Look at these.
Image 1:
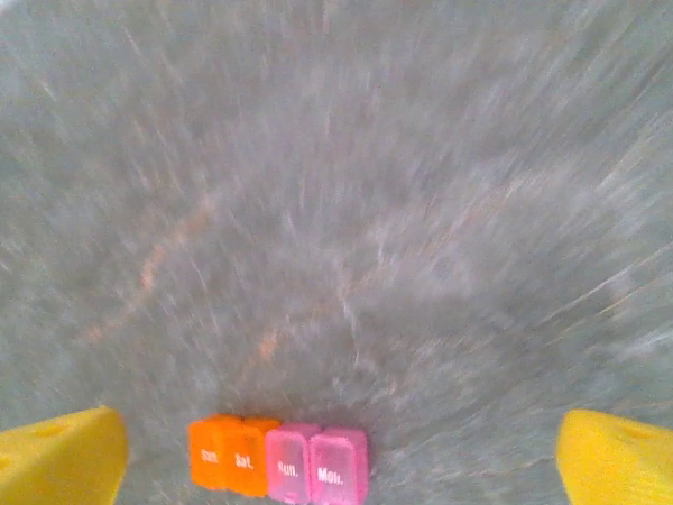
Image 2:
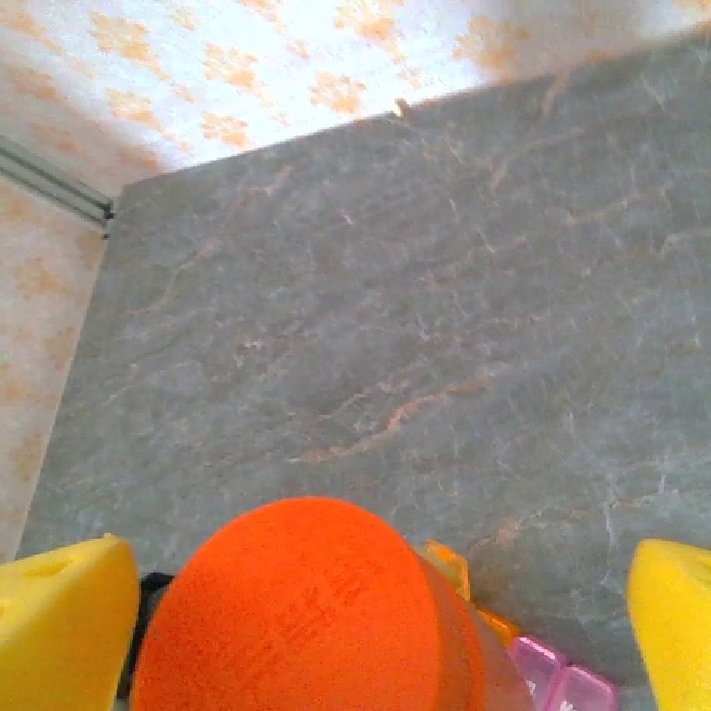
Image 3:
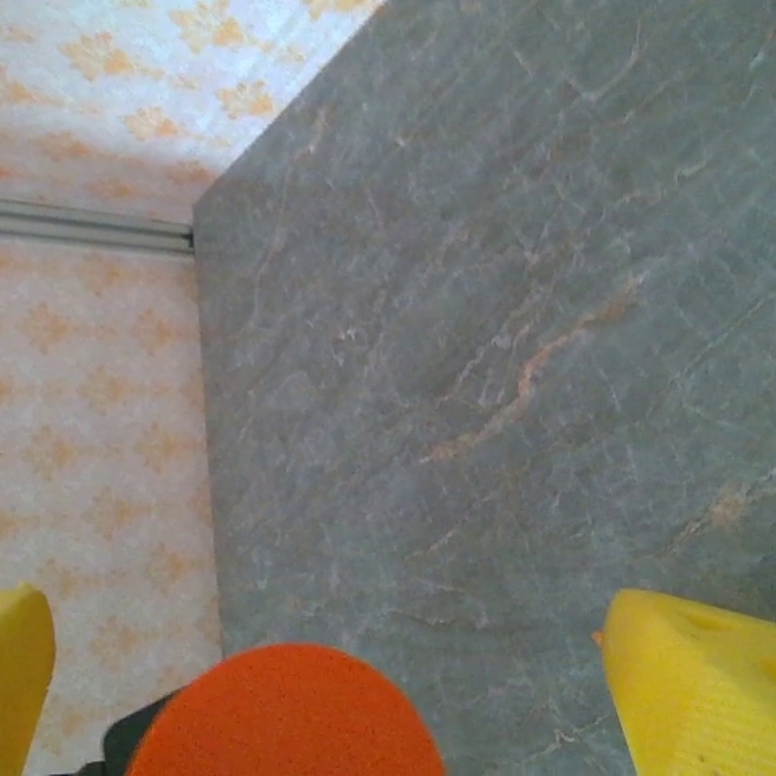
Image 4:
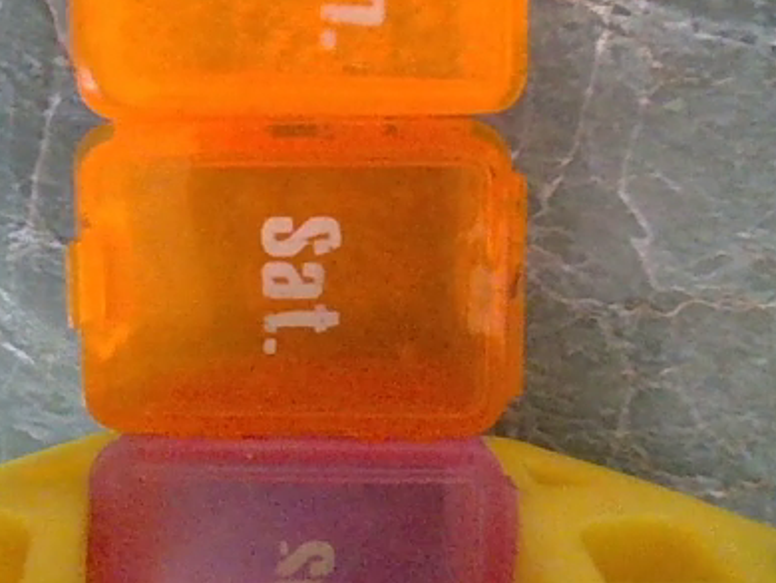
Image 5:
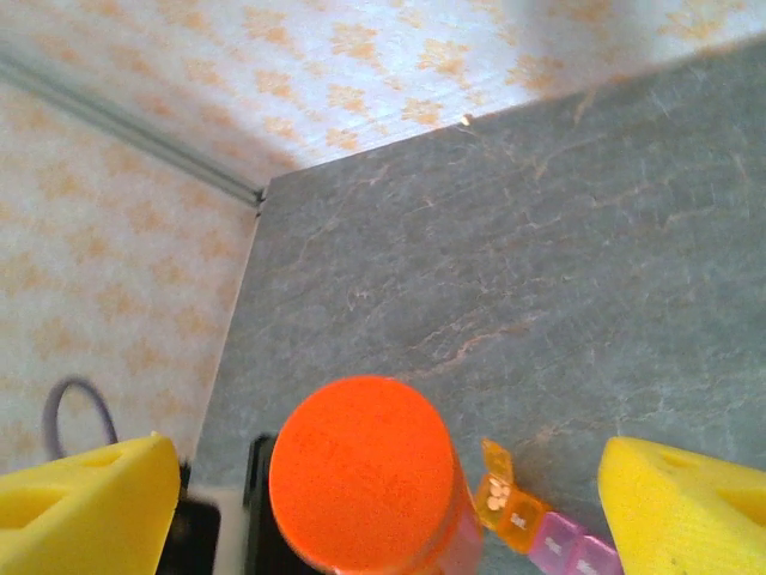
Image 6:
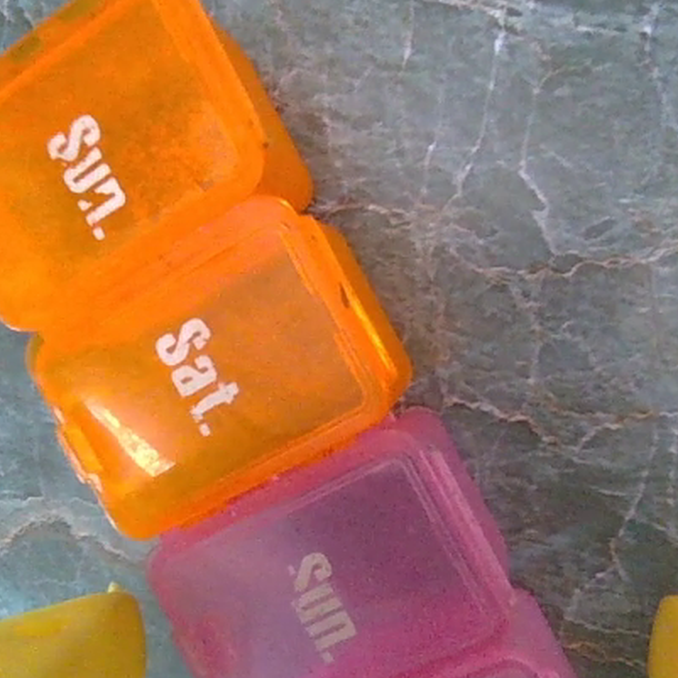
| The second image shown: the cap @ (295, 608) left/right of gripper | left |
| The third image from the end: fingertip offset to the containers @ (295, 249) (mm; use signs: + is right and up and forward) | -2, +37, -10 |
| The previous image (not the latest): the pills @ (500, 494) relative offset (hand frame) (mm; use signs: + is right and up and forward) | +93, -252, +201 |
